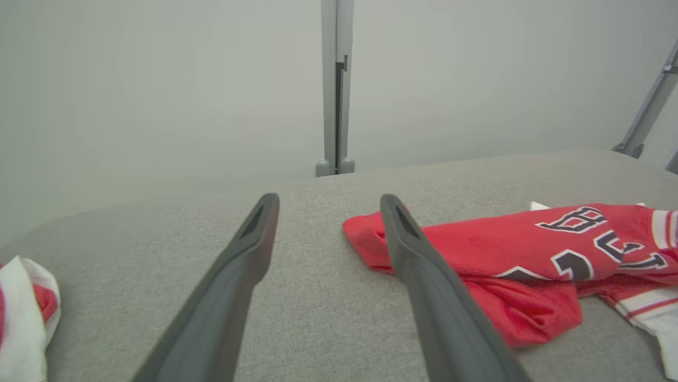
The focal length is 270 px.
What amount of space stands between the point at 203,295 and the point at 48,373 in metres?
0.24

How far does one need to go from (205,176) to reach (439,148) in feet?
2.15

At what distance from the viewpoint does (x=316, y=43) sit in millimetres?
564

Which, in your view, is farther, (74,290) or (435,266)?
(74,290)

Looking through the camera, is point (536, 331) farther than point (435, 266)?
Yes

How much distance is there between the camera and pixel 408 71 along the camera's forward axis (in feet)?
2.09

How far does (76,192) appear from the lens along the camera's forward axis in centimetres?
62.9

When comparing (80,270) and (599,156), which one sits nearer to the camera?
(80,270)

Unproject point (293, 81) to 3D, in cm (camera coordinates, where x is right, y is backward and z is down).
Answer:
(-10.5, -59.7, -25.0)

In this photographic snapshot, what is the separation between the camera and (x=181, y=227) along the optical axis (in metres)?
0.32

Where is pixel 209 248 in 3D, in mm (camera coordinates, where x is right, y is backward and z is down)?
(-140, -285, 62)

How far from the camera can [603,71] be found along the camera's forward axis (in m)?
0.74

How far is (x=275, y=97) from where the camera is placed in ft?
2.00

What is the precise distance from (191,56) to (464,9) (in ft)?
1.99

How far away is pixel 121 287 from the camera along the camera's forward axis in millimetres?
246

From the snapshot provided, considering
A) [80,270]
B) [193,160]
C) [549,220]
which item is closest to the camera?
[549,220]

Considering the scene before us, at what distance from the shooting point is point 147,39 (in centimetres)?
49.5

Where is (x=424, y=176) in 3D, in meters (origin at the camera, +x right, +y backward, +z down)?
(0.134, -0.418, -0.022)

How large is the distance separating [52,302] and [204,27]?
514 mm

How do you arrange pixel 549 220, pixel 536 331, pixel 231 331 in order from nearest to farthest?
pixel 231 331
pixel 536 331
pixel 549 220

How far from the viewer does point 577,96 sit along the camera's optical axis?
0.78 meters

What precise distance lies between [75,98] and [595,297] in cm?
87.6

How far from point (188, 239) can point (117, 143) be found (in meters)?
0.47
